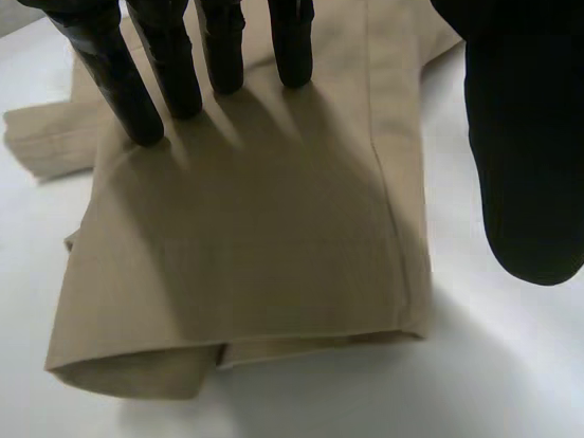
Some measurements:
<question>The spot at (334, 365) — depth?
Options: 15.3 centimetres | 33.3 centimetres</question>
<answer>15.3 centimetres</answer>
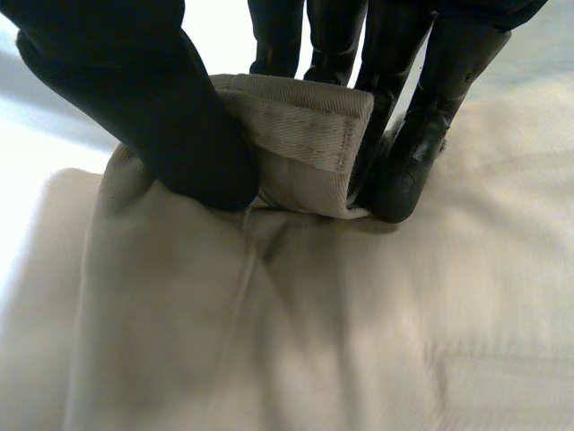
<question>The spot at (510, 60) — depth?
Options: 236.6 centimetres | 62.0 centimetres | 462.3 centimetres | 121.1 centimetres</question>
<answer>62.0 centimetres</answer>
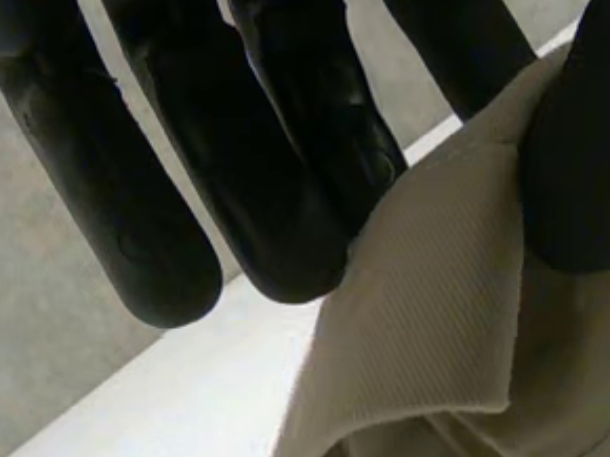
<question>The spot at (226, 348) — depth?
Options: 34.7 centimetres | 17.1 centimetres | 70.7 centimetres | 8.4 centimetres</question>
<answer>70.7 centimetres</answer>
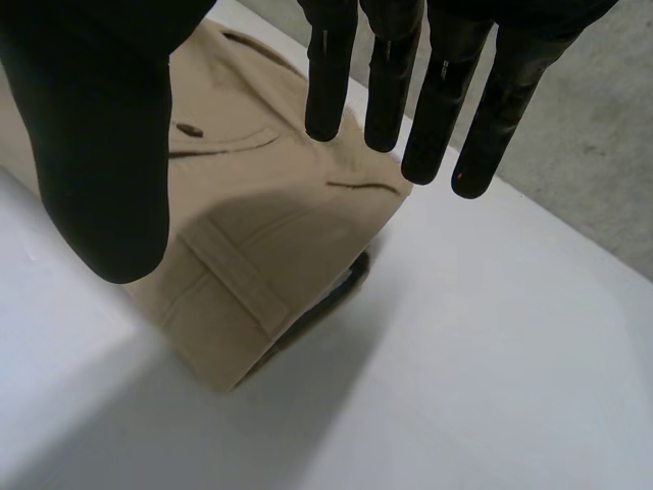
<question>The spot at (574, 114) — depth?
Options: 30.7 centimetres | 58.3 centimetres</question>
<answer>58.3 centimetres</answer>
